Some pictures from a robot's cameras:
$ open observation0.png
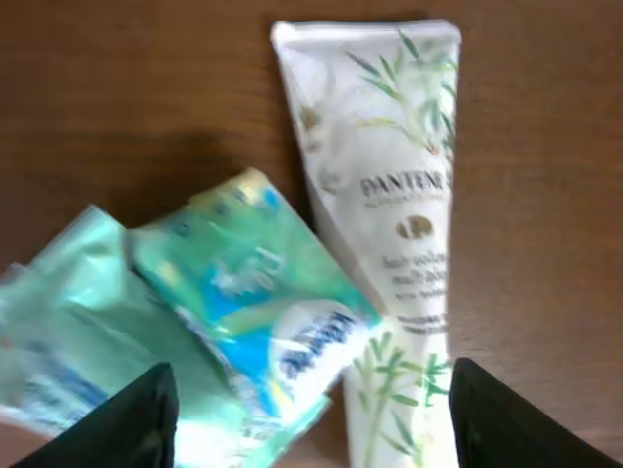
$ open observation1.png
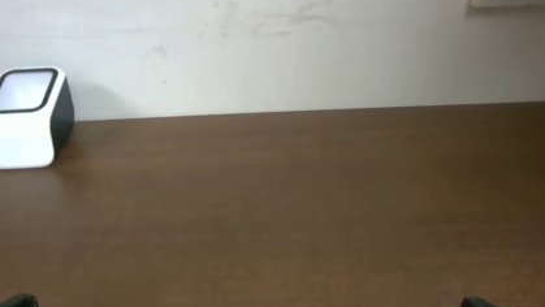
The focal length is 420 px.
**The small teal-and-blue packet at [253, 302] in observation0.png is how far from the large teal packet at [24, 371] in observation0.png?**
Estimated: 67 millimeters.

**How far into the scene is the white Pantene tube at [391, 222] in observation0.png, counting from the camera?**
About 151 millimeters.

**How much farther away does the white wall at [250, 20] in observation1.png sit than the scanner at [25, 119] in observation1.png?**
105 millimeters farther.

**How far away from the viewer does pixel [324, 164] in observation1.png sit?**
It's about 501 millimeters away.

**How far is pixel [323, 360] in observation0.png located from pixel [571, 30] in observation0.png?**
Straight line: 201 millimeters.

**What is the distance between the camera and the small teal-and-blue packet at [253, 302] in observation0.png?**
Roughly 128 millimeters.

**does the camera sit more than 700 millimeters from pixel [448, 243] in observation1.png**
no

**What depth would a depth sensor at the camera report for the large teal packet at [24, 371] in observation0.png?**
The large teal packet at [24, 371] in observation0.png sits about 118 millimeters away.

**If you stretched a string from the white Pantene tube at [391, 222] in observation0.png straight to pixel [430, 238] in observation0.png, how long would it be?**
Close to 16 millimeters.

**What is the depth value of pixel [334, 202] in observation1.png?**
Somewhere near 432 millimeters.

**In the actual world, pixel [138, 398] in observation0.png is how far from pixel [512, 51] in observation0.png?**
About 210 millimeters apart.

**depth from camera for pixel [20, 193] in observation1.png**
443 millimeters.

